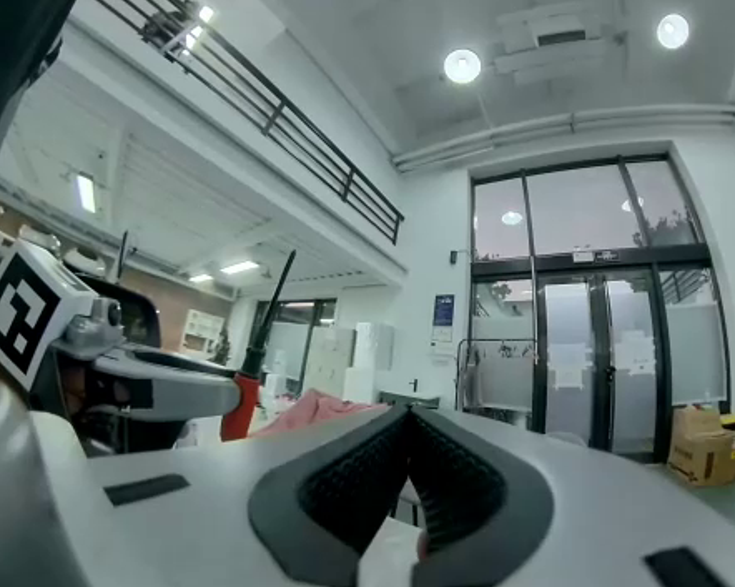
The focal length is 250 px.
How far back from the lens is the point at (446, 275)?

132.6 in

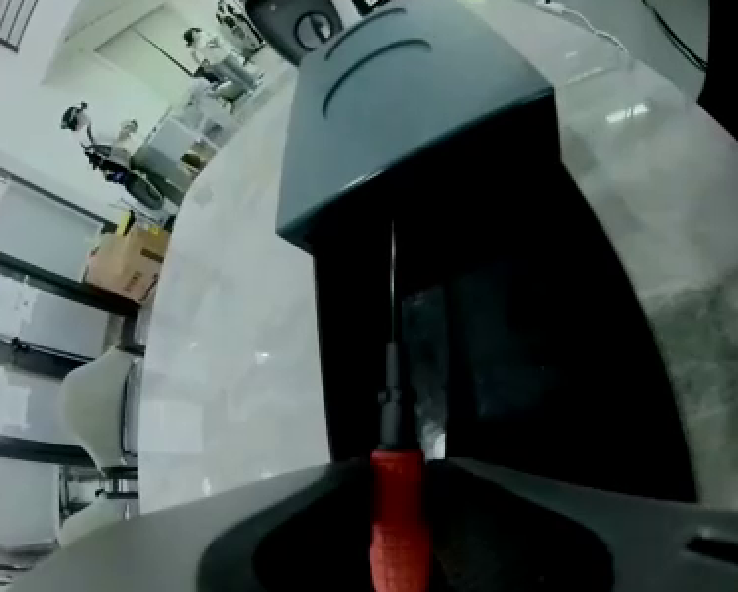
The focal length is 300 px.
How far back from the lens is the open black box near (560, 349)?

5.2 in

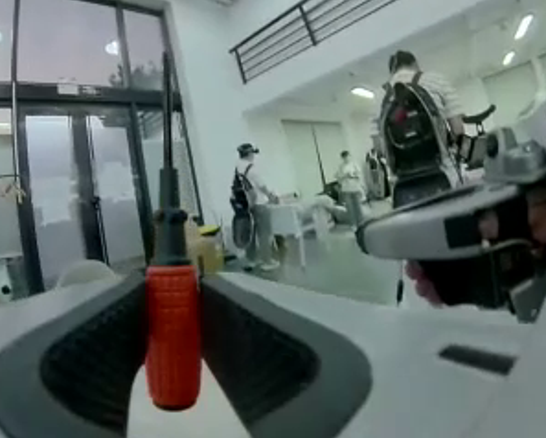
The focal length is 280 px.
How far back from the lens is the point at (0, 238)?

80.2 in

